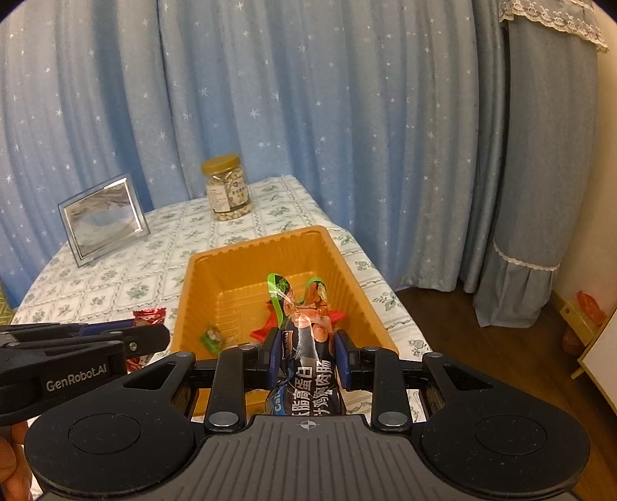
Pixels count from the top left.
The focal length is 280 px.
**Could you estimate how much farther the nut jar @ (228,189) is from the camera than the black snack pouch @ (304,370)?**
50.6 cm

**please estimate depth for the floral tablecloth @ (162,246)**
60.2 cm

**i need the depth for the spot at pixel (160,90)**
65.0 cm

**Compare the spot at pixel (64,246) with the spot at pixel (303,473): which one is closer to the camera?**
the spot at pixel (303,473)

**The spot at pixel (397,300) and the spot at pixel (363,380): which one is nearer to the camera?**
the spot at pixel (363,380)

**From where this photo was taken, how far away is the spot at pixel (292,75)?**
77.9 cm

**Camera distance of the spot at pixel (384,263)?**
117.3 cm

